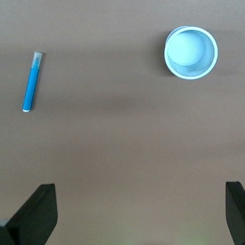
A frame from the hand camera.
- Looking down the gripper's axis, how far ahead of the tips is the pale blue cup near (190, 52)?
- 0.417 metres
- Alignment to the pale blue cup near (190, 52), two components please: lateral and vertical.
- 0.074 metres to the right, 0.072 metres up
